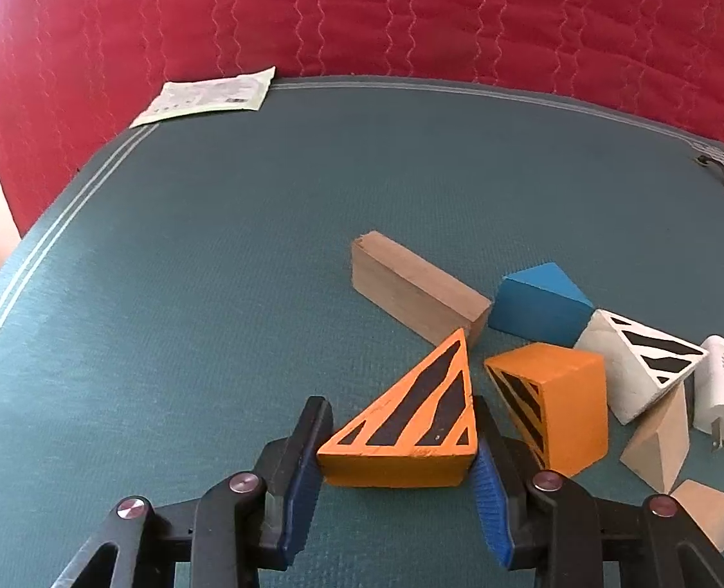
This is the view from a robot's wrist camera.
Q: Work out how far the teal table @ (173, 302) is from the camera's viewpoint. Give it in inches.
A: Roughly 7.1 in from the viewpoint.
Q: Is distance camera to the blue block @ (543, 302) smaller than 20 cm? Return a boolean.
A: True
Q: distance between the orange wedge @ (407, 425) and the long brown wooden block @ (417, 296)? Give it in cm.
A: The distance is about 6.2 cm.
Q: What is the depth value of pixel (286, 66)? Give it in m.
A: It's about 0.401 m away.
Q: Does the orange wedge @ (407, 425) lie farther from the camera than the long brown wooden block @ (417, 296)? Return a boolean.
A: False
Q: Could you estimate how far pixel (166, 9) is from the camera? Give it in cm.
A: Estimated at 34.2 cm.
